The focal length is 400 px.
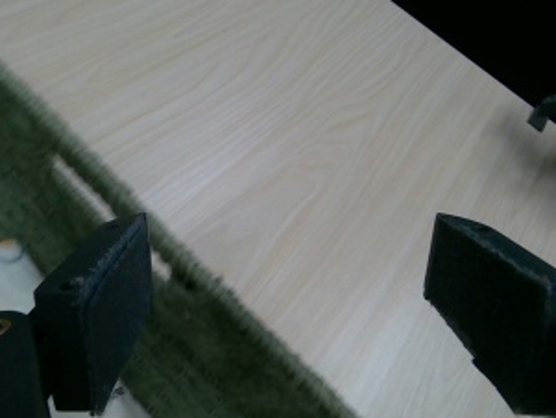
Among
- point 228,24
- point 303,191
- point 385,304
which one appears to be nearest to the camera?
point 385,304

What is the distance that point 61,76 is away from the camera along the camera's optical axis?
0.309 metres

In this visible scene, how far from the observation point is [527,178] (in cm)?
44.9

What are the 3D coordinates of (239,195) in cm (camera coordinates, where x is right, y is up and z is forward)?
(-3.0, 1.1, 30.7)

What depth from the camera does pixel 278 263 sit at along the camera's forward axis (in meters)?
0.288

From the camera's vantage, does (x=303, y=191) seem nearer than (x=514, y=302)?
No

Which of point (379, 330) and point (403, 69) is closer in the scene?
point (379, 330)

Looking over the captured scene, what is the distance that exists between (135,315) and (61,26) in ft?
1.141

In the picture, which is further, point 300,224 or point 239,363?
point 300,224

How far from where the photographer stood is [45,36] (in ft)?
1.062

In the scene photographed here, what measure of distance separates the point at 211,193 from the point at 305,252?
0.084 meters

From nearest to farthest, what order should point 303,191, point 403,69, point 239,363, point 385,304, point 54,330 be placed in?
1. point 54,330
2. point 239,363
3. point 385,304
4. point 303,191
5. point 403,69

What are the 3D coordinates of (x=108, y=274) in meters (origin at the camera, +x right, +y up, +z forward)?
(-0.031, -0.012, 0.072)

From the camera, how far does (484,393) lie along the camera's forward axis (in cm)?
29.3

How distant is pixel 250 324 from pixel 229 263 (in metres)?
0.138

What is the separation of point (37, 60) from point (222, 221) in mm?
200

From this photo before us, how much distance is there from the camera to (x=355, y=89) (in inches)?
16.82

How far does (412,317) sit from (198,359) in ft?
0.553

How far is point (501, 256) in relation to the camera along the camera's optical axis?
7.7 centimetres

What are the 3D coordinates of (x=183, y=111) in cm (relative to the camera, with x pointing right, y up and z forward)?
(-7.9, 8.1, 33.2)

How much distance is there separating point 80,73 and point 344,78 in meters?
0.260

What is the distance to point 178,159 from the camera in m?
0.305

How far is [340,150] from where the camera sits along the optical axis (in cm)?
37.2
